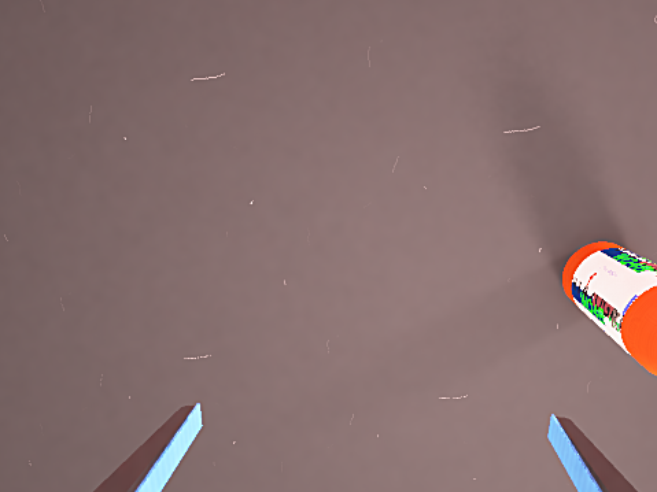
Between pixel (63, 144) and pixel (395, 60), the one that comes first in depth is pixel (395, 60).
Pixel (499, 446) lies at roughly 30.2 centimetres from the camera.
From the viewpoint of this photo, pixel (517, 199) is 25.7 centimetres away.
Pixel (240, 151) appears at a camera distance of 27.4 centimetres.
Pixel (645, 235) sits 25.1 centimetres from the camera.
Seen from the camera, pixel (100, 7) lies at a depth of 26.5 centimetres.
